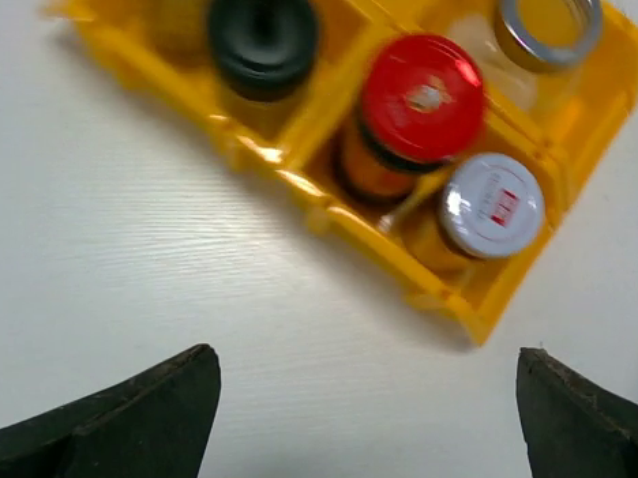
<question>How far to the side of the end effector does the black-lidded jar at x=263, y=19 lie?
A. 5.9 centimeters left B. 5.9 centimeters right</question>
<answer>A.</answer>
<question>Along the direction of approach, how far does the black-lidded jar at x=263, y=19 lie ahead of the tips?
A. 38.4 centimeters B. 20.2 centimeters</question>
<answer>B.</answer>
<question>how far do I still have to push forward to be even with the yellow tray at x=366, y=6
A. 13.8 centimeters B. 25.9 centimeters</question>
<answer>B.</answer>
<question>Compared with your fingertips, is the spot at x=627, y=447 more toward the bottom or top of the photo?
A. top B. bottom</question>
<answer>B.</answer>
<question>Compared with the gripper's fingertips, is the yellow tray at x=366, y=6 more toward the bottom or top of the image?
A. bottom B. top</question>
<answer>B.</answer>
